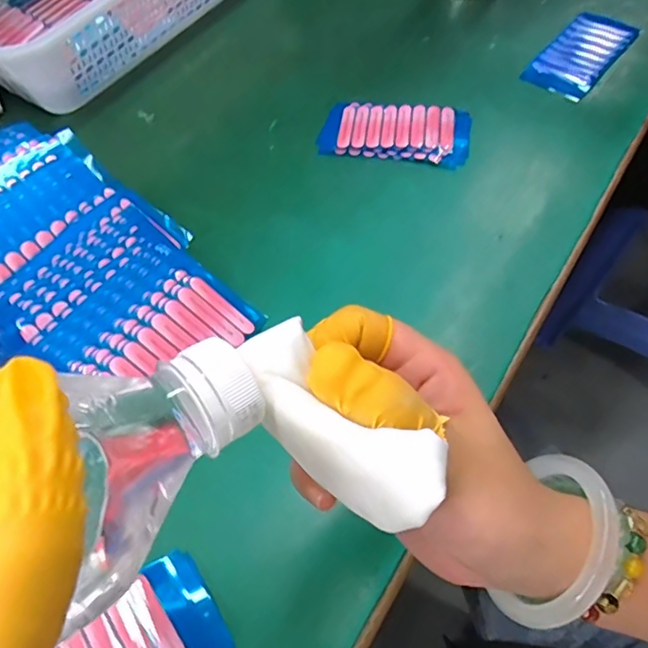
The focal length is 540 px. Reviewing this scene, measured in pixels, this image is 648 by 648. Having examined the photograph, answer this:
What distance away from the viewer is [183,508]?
301 millimetres

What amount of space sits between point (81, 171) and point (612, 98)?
1.479 ft

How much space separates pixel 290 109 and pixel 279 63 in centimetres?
7.0

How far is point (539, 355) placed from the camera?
45.99 inches

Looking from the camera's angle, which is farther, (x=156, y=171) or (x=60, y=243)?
(x=156, y=171)

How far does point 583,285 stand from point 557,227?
2.303 ft

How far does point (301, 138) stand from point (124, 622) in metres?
0.372

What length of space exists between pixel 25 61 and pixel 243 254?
0.848 feet

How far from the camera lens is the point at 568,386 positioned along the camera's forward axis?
1.154 metres

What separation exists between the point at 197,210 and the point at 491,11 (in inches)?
14.73

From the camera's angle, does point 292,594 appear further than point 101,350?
No

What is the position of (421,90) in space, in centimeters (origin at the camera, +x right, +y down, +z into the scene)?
(8.7, -20.9, 48.4)

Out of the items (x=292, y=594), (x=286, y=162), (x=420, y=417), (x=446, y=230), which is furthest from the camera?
(x=286, y=162)

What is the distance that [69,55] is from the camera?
462 mm

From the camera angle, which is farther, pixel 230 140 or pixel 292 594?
pixel 230 140

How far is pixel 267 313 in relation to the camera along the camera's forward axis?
1.206 feet

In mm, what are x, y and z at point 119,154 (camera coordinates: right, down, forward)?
(-178, -147, 469)

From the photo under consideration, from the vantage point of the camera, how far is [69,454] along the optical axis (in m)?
0.108

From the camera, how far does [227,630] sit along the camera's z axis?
27.1 cm

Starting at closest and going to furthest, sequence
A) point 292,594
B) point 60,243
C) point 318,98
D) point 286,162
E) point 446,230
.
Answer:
point 292,594, point 60,243, point 446,230, point 286,162, point 318,98

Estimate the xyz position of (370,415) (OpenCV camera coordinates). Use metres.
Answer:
(0.015, 0.029, 0.171)

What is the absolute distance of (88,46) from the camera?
0.471 metres

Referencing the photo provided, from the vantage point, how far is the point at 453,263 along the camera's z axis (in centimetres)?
38.6
